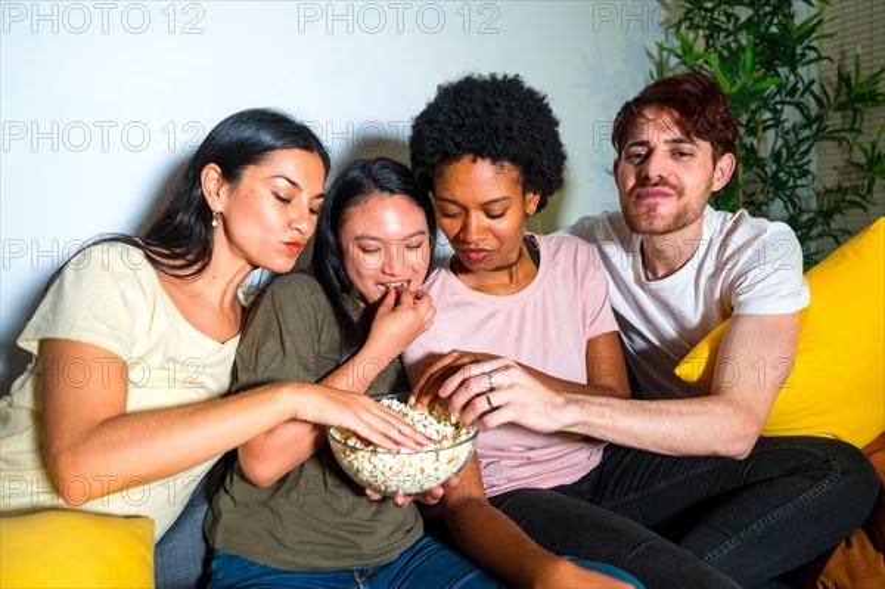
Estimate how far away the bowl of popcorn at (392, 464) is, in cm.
125.6
